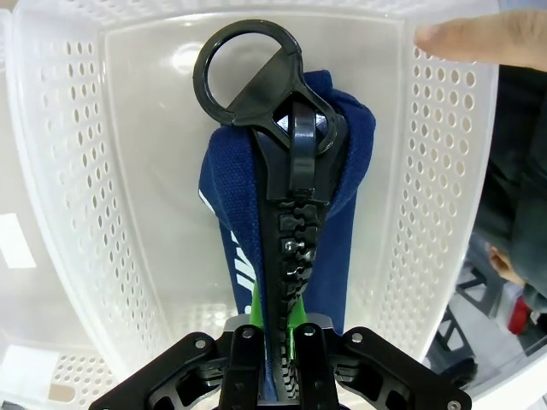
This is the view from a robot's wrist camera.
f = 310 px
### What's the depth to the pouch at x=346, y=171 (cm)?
9.5cm

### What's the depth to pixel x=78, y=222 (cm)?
13.4cm

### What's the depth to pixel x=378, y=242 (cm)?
22.6cm

